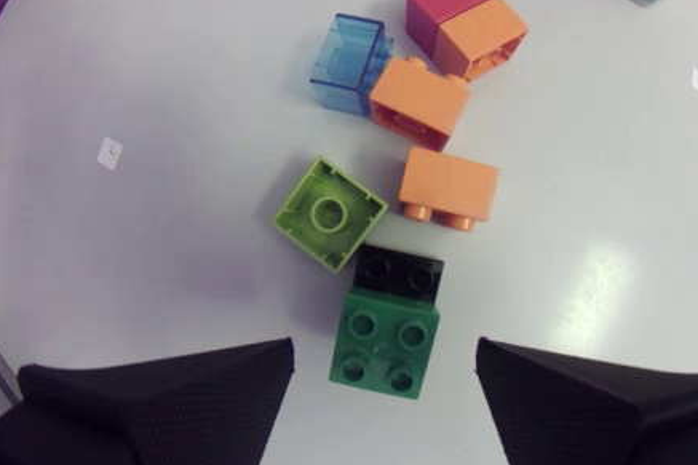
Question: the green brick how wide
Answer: 3.1 centimeters

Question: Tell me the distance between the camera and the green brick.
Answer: 11.5 centimeters

